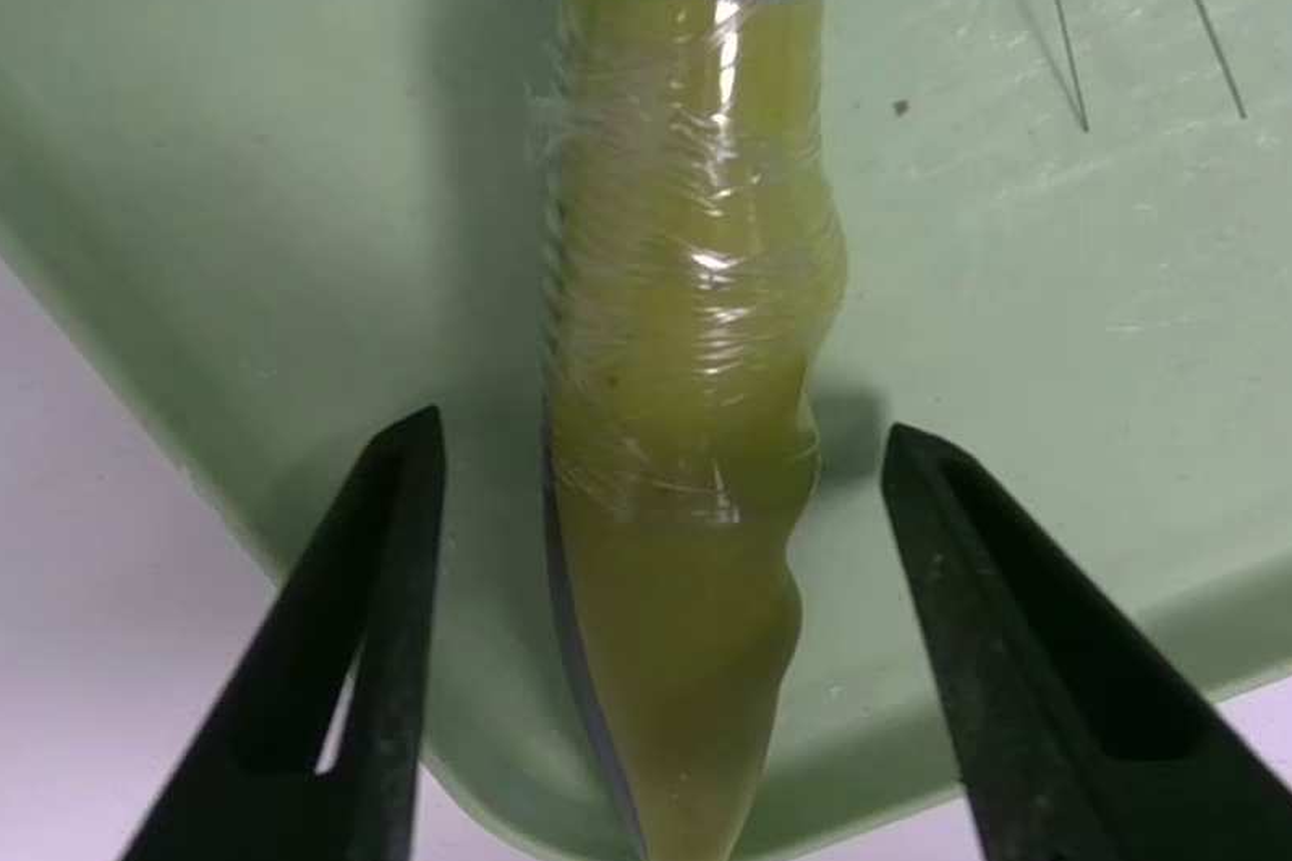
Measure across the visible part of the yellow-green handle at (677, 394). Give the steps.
Real size ≈ 2.5 cm
Edges: (548, 390), (806, 398)
Size in pixels = √((806 − 548)² + (398 − 390)²) = 258 px
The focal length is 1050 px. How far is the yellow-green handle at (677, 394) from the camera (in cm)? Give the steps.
Distance = focal length × real size ÷ size in pixels = 1050 × 2.5 ÷ 258 = 10.2 cm
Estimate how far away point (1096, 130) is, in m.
0.11
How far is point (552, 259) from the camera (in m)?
0.10
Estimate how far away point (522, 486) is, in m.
0.13
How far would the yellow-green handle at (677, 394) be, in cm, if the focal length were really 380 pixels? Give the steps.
Distance = focal length × real size ÷ size in pixels = 380 × 2.5 ÷ 258 = 3.7 cm
